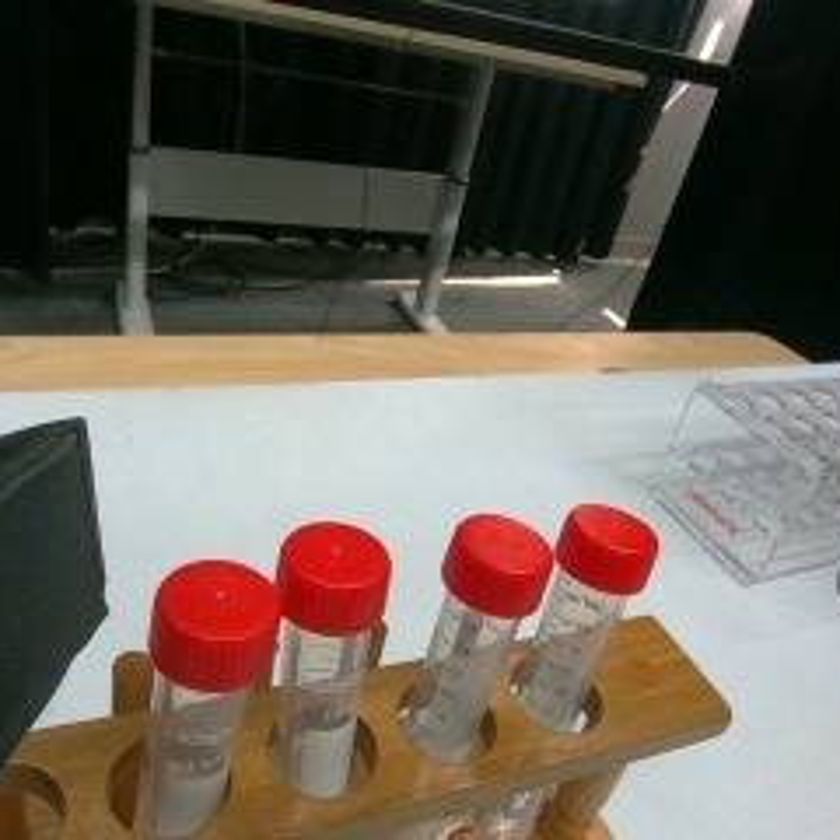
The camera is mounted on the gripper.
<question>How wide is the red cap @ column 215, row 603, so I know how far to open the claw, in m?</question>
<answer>0.018 meters</answer>
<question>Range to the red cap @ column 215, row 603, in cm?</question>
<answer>12.2 centimeters</answer>
